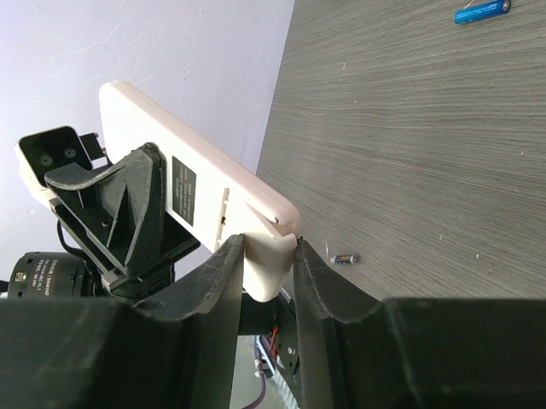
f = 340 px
> What's the camera depth reading for the battery at (343,258)? Use a full sentence.
From where the picture was taken, the battery at (343,258) is about 0.376 metres away.
> Please tell me the depth of the point at (78,296) as seen from the camera. Use a full sentence.
In camera coordinates, the point at (78,296) has a depth of 0.248 metres.
> Which one is closer up, the point at (129,178) or the point at (453,73)? Use a full sentence.
Comparing the point at (129,178) and the point at (453,73), the smaller distance from the camera belongs to the point at (129,178).
> How far into the scene is the point at (112,211), counting from the camera? Use a full sentence.
From the viewpoint of this photo, the point at (112,211) is 0.212 metres away.
> Out of the point at (95,278) and the point at (272,184), which is closer in? Use a full sentence.
Of the point at (272,184) and the point at (95,278), the one nearer the lens is the point at (95,278).
